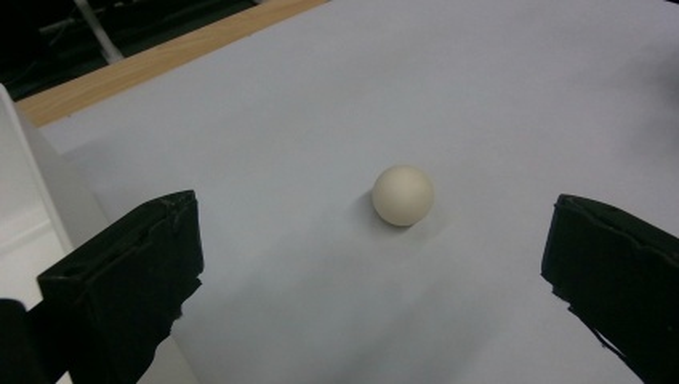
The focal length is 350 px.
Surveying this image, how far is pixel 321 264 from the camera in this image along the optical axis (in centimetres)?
22.4

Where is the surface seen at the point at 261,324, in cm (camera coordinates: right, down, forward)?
(-4.5, 7.7, 20.2)

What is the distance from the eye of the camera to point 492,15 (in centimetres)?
40.9

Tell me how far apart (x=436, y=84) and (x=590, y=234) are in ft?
0.94

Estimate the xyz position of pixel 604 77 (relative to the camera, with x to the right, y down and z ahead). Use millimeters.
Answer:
(255, -111, 332)

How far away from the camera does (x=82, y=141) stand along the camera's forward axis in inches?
11.80

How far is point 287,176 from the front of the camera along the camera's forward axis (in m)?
0.27

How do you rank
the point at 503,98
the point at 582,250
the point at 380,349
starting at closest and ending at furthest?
the point at 582,250, the point at 380,349, the point at 503,98

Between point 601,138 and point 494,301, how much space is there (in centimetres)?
18.2

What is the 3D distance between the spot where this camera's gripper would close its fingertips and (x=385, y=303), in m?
0.11

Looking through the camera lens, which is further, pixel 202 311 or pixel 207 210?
pixel 207 210

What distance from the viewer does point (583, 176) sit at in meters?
0.26

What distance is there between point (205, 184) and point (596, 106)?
0.34 meters

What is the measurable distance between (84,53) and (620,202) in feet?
6.11

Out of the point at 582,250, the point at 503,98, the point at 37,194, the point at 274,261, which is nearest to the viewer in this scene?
the point at 582,250

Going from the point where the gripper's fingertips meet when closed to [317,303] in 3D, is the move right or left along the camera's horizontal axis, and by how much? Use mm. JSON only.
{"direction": "left", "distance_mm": 23}

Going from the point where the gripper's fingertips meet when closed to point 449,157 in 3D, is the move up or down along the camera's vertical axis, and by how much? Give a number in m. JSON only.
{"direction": "up", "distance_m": 0.035}

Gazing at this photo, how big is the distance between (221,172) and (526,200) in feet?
0.75

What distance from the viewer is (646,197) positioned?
24.8 centimetres

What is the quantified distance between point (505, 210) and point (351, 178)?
0.369ft

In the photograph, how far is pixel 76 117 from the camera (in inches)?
12.59

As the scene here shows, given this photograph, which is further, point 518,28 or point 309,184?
point 518,28

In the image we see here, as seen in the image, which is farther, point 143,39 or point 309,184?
point 143,39

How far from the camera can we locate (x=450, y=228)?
237mm

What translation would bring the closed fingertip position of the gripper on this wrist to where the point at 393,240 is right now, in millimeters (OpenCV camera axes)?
(26, 25, 119)

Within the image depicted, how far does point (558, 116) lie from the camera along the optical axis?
30.1cm

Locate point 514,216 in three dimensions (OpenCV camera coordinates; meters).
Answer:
(0.122, 0.017, 0.241)
